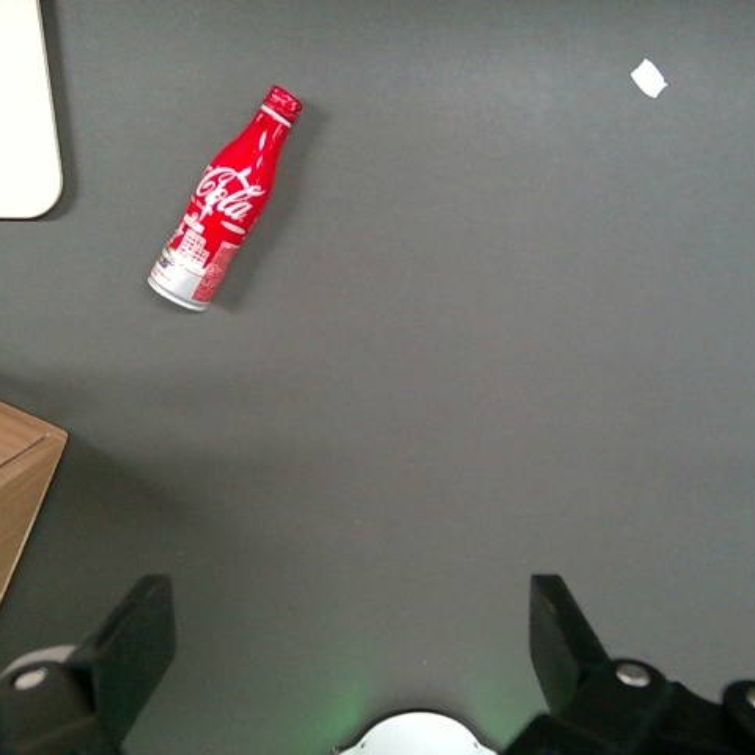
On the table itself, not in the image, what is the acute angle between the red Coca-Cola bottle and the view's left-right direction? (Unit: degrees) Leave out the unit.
57

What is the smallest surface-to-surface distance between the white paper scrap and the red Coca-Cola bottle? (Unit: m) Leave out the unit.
0.27

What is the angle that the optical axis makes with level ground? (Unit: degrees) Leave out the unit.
74

